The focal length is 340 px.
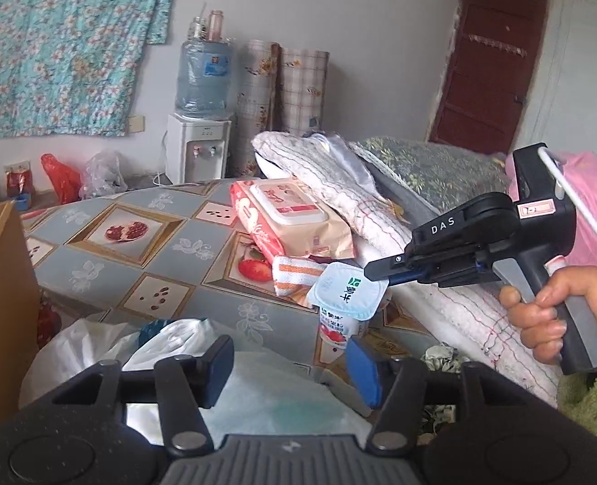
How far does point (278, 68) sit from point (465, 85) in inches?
70.96

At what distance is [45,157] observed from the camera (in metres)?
1.250

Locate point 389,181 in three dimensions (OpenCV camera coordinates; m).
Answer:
(0.163, -0.111, 0.599)

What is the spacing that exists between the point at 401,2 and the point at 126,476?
2851mm

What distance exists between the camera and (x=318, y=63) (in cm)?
179.4

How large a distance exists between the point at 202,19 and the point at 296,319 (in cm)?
165.4

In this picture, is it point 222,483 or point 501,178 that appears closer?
point 222,483

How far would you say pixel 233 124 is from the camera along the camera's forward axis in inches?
71.05

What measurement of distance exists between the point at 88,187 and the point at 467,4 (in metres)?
3.267

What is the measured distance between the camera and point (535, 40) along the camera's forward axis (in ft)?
6.147

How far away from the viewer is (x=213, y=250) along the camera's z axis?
44.4 cm

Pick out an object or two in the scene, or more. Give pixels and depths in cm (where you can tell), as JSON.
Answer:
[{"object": "white plastic bag", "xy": [242, 389]}, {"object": "yogurt cup", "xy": [346, 305], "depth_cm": 29.4}, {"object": "striped cloth", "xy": [296, 273], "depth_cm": 35.5}]

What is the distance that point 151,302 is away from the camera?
0.341 m

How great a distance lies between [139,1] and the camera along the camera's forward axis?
4.168 ft

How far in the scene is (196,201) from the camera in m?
0.556

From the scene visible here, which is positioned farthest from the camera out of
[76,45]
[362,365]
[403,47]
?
[403,47]

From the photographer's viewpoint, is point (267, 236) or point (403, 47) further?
point (403, 47)

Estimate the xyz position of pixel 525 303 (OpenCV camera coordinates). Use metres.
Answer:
(0.176, 0.044, 0.220)
